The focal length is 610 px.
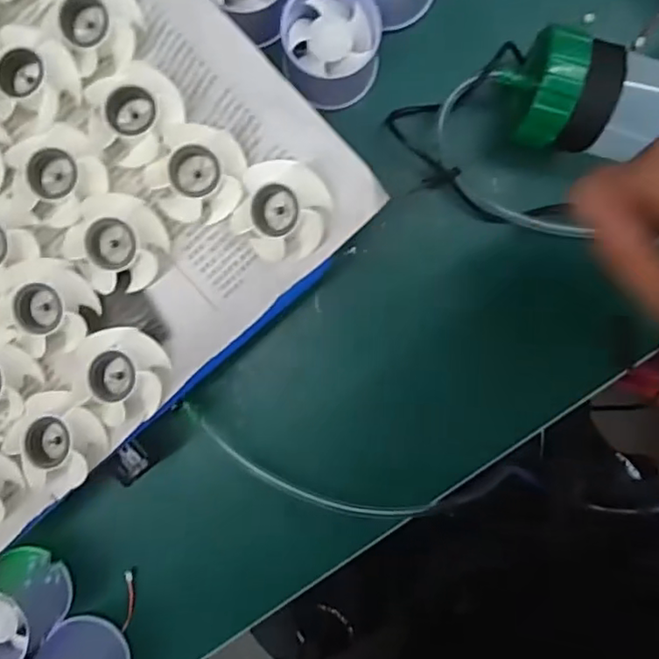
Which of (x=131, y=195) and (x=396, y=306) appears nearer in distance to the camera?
(x=131, y=195)

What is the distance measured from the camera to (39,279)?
10.97 inches

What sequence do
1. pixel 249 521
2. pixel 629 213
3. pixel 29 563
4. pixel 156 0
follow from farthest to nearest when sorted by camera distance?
1. pixel 249 521
2. pixel 29 563
3. pixel 156 0
4. pixel 629 213

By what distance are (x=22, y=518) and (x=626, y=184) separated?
0.303 meters

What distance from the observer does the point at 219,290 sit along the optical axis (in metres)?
0.285

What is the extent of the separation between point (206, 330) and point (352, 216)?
8.6 centimetres

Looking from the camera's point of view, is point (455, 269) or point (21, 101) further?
point (455, 269)

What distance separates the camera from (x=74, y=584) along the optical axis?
384 millimetres

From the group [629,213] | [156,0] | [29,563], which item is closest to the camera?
[629,213]

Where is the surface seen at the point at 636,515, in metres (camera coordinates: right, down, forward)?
(0.228, 0.138, 0.458)

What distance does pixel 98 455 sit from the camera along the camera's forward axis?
0.282 m

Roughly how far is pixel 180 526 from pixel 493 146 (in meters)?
0.307

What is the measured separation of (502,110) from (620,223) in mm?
136

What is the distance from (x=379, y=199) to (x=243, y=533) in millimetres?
256

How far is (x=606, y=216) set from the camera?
0.824 feet

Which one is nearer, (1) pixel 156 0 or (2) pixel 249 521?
(1) pixel 156 0

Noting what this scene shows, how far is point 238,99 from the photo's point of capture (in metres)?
0.272

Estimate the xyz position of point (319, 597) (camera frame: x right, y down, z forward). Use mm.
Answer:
(-9, 228, 523)

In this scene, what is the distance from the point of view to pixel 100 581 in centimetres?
38.3

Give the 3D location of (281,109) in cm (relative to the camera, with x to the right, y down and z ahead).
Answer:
(-2.2, -9.8, 26.7)

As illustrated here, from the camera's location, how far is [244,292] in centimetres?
28.4

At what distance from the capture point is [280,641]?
1.791 feet

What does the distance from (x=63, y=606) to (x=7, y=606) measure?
40 millimetres
